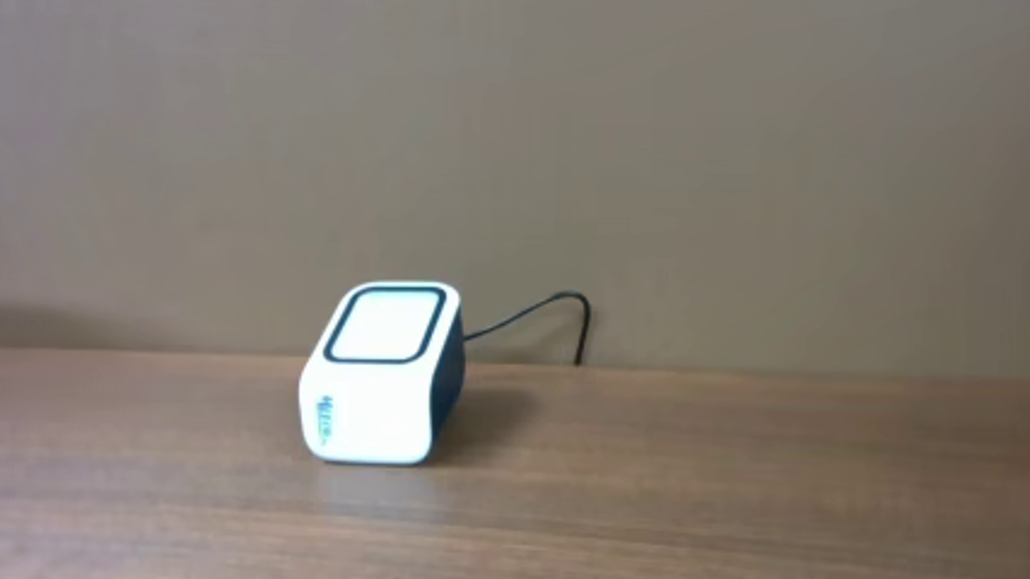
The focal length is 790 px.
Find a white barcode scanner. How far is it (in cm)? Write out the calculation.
Location: (382, 382)
Endpoints: (302, 373), (461, 373)
Size in the image = 461 − 302 = 159 px
Real size ≈ 10.4 cm
Depth = focal length × real size ÷ size in the image = 790 × 10.4 ÷ 159 = 51.7 cm
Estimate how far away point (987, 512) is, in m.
0.438
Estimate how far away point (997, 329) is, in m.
0.576
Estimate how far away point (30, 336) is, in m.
0.744
